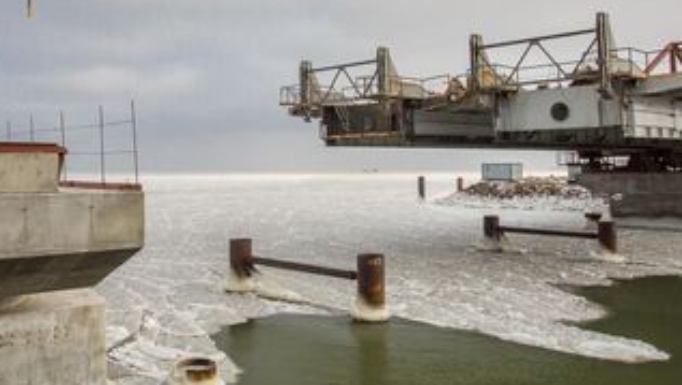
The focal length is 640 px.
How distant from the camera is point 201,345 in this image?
40.3ft

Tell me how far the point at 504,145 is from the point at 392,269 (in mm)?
9916

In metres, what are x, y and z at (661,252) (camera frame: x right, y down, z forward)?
(12.88, 2.45, 26.02)

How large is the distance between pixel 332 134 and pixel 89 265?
1695cm

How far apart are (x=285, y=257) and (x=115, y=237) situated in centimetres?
1610

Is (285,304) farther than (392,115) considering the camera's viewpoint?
No

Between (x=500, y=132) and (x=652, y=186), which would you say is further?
(x=652, y=186)

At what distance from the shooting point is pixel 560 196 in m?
61.5

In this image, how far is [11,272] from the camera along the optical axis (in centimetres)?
767

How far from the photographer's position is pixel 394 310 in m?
15.4

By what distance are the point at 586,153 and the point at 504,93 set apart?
68.4 ft

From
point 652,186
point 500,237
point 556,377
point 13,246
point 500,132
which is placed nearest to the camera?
point 13,246

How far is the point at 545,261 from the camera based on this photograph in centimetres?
2328

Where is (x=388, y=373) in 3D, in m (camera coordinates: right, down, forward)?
(0.81, 3.12, 10.90)

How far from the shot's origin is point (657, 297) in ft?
56.7

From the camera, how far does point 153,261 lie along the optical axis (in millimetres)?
22938

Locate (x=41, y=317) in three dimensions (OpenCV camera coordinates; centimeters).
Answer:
(-401, 168, 836)

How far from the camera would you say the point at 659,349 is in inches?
483

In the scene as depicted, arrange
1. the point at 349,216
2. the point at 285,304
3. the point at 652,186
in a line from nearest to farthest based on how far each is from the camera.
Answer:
the point at 285,304
the point at 652,186
the point at 349,216

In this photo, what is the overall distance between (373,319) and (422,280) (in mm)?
5311

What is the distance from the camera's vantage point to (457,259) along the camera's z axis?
23729mm

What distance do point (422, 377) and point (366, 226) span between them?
26.4m

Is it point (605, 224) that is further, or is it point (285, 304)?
point (605, 224)
